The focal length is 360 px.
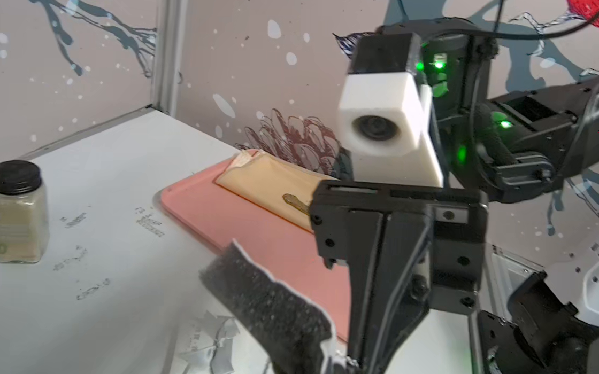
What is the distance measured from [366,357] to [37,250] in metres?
0.424

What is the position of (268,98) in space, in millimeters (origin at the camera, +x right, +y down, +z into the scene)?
(-64, -180, 779)

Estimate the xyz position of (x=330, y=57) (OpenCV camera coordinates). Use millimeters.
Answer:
(63, -238, 695)

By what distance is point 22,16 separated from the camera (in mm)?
521

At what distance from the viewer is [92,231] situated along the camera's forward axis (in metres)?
0.494

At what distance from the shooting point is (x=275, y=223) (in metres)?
0.608

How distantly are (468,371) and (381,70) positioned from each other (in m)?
0.474

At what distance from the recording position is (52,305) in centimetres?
40.2

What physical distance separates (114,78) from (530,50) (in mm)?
760

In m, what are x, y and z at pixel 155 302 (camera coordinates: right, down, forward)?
(-0.168, 0.127, 0.438)

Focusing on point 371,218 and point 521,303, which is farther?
point 521,303

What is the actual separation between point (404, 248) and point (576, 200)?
678 millimetres

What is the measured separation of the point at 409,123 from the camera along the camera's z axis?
146mm

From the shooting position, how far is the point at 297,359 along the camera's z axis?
87 millimetres

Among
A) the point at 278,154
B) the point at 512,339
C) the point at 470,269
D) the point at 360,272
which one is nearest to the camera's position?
the point at 360,272

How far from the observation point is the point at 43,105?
0.605 meters

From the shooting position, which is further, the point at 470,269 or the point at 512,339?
the point at 512,339

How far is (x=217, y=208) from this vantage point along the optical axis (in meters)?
0.596

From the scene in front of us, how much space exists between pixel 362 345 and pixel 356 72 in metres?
0.112

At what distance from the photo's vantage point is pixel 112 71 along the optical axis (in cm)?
70.8

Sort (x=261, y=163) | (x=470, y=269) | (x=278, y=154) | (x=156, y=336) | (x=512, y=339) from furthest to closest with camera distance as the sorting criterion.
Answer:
(x=278, y=154), (x=261, y=163), (x=512, y=339), (x=156, y=336), (x=470, y=269)

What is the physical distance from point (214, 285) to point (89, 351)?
0.351 meters

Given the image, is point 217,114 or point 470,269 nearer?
point 470,269
